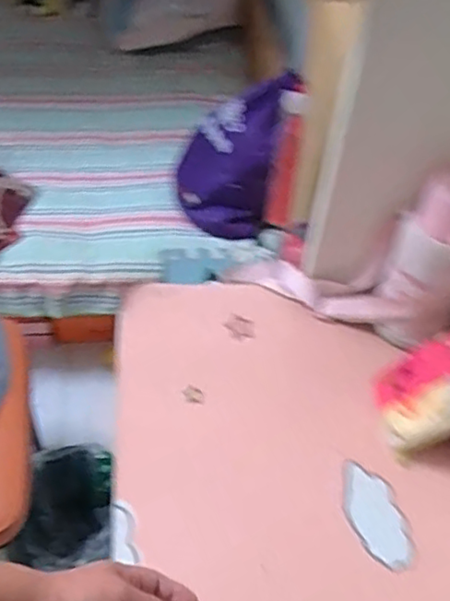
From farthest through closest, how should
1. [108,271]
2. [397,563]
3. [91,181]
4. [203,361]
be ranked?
[91,181]
[108,271]
[203,361]
[397,563]

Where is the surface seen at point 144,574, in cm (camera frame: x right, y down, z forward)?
(-6.7, 22.6, 52.8)

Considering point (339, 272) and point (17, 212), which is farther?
point (17, 212)

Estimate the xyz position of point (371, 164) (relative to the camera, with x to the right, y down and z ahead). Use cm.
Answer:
(15.3, -14.4, 68.4)

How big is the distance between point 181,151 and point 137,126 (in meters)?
0.231

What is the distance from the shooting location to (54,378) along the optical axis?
1.670 meters

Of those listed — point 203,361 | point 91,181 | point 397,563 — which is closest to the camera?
point 397,563

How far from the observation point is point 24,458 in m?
1.020

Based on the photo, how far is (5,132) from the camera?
1696 millimetres

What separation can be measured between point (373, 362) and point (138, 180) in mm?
1046

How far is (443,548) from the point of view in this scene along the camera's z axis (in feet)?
1.996

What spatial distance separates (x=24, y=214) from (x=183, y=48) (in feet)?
2.529

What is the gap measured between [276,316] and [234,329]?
0.054 metres

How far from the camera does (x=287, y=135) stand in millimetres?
621

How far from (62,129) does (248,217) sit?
26.47 inches

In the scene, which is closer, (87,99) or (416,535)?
(416,535)

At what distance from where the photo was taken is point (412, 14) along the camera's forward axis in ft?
1.918

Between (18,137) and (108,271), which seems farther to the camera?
(18,137)

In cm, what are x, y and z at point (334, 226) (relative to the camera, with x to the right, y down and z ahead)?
(12.4, -8.6, 74.0)

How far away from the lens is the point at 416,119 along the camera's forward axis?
654mm

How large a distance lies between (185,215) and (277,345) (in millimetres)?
814

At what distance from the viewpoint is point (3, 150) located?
1623 mm

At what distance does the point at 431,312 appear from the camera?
703mm
